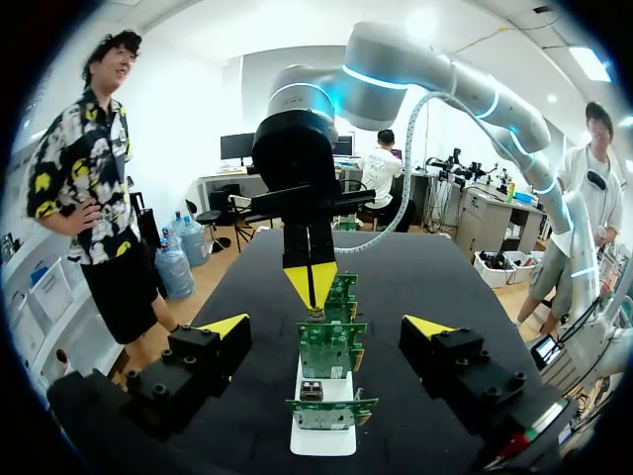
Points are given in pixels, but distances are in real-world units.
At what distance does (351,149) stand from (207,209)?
6.770 ft

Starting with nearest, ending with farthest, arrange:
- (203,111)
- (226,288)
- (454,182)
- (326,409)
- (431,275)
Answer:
(326,409), (226,288), (431,275), (454,182), (203,111)

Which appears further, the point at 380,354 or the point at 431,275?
the point at 431,275

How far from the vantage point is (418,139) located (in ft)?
8.023

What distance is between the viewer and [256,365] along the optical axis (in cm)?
27.0

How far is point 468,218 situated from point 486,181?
120.4cm

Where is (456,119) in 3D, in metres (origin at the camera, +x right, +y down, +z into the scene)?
(1.873, -1.754, 2.149)

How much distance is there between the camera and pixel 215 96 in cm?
216.9

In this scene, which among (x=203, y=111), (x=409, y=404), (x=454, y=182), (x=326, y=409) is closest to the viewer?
(x=326, y=409)

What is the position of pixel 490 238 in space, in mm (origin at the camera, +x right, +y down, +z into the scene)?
(1571, -29, 1529)

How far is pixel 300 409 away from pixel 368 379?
177 mm

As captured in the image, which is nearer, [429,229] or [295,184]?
[295,184]

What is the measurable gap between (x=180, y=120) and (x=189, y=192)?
0.908m

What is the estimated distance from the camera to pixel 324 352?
0.651 feet

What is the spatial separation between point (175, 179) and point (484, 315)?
8.535 ft

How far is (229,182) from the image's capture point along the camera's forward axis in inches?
107.01

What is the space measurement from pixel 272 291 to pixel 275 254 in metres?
0.156

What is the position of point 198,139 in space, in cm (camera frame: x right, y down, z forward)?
(-163.8, -133.0, 208.1)

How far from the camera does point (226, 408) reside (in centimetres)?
19.6

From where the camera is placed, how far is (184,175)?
1.934 meters

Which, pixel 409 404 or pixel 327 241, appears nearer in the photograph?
pixel 327 241

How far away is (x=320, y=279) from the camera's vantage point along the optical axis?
0.170m

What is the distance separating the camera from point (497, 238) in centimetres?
152.1
